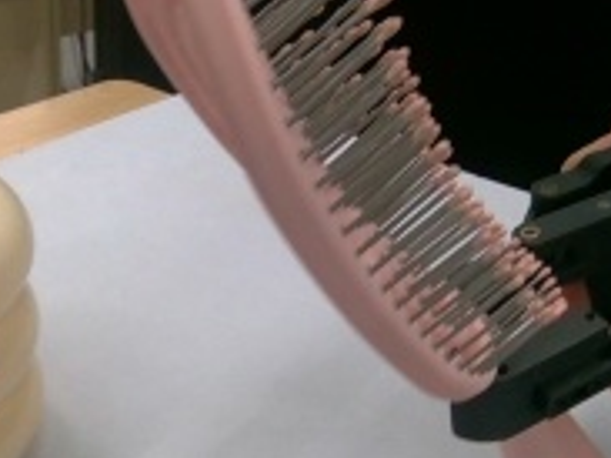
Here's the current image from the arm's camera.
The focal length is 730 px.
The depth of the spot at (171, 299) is 14.1 in.
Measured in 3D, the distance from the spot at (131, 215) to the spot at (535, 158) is 34.7 in.
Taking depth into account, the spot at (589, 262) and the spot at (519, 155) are 39.6 in apart.
